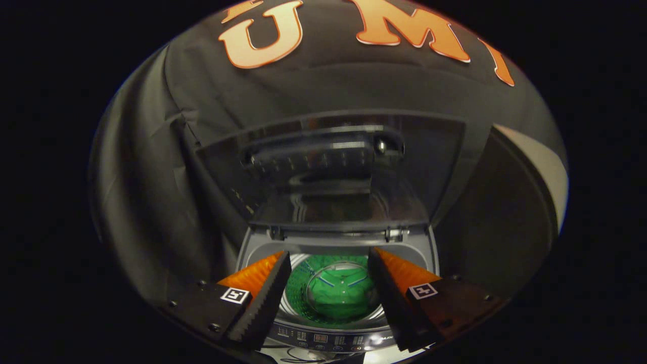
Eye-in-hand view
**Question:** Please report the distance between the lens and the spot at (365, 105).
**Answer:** ~395 millimetres.

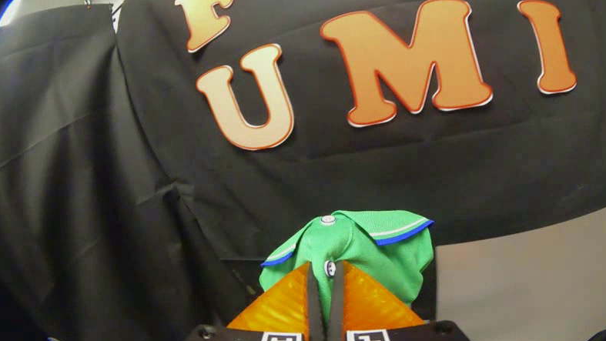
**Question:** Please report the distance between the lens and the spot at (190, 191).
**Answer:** ~825 millimetres.

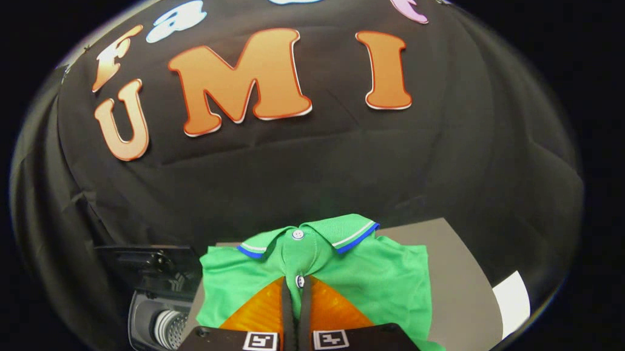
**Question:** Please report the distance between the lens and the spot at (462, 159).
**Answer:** ~571 millimetres.

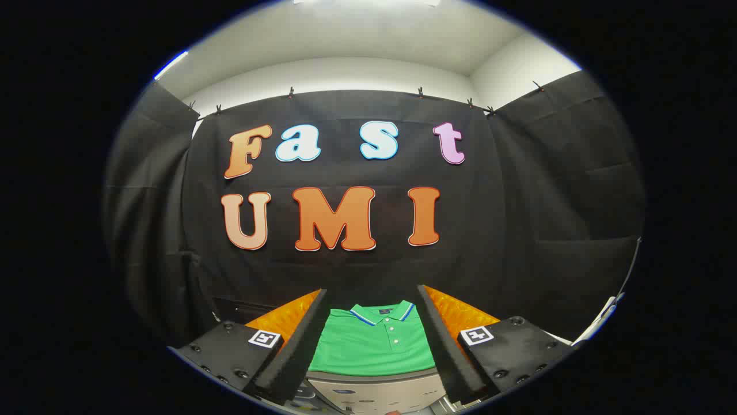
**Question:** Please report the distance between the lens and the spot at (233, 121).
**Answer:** ~754 millimetres.

